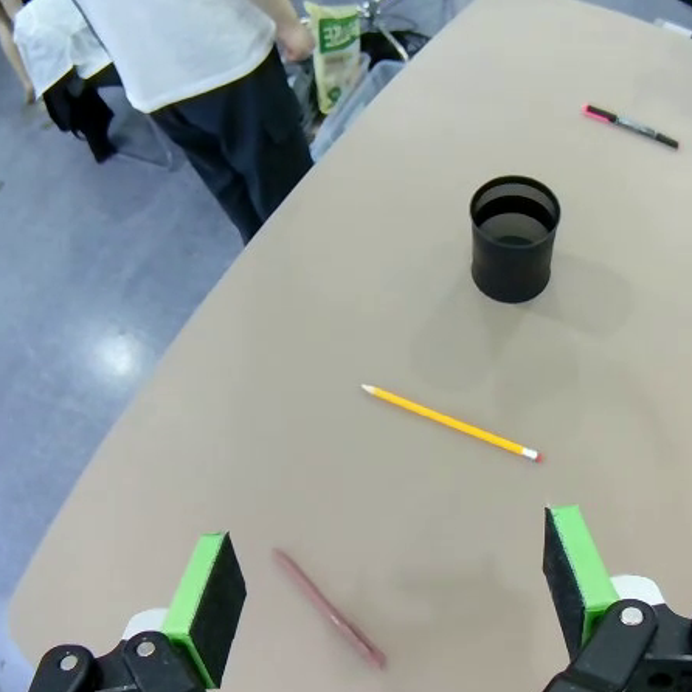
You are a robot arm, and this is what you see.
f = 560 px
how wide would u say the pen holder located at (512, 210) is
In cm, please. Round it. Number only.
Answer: 7
